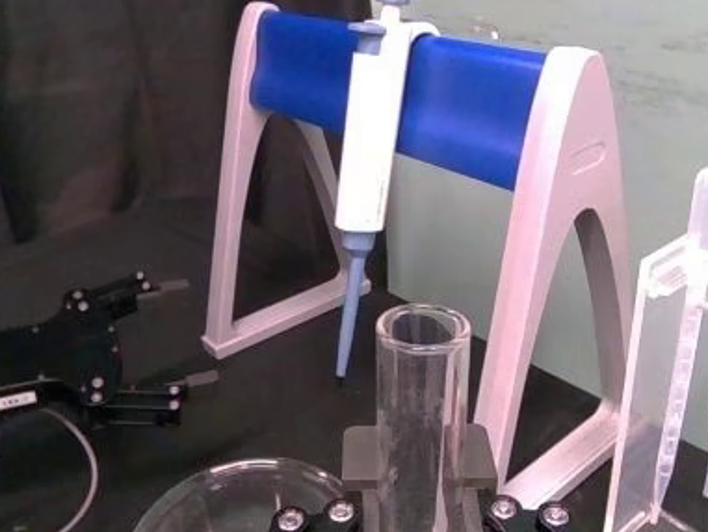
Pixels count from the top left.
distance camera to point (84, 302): 462 mm
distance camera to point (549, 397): 557 mm
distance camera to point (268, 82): 530 mm
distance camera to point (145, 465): 511 mm
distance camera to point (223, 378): 597 mm
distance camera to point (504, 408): 391 mm
